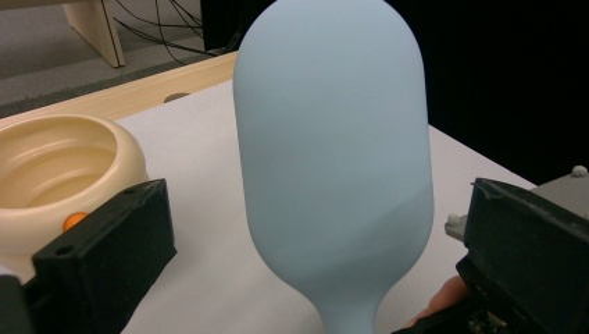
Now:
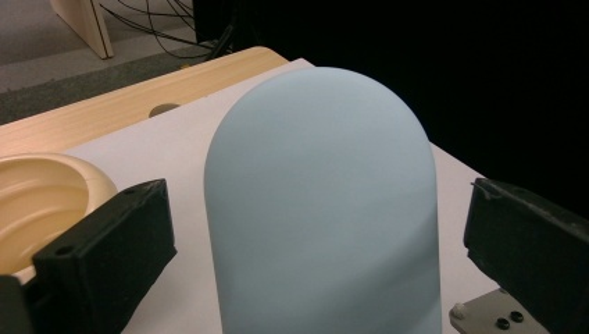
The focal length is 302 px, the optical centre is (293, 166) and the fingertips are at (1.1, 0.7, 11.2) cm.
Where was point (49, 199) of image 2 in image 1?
[80, 162]
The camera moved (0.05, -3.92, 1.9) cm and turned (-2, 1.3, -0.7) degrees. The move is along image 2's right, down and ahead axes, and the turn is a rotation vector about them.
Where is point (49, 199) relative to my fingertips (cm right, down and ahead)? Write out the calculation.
Same point in image 1: (80, 162)
Lens distortion: small
With the camera's turn undone = (80, 162) rotated by (2, -1.3, 0.7) degrees = (69, 149)
Parallax in y = 149 - 199 = -50 px
Pixels from centre = 149 - 166 = -17 px
Depth = (focal length * move down - pixels from centre * move ahead) / parallax = (302 * (-3.92) - (-17) * 1.9) / (-50) = (-1183.84 - (-32.3)) / (-50) = -1151.54 / (-50) = 23.0 cm
Right of the camera ≈ -18.8 cm
Down from the camera ≈ 2.6 cm
Offset = (right, down, depth) - fingertips = (-18.8, 2.6, 23.0) - (1.1, 0.7, 11.2) = (-19.9, 1.9, 11.8) cm
If I closed now, would that point be between the fingertips? no
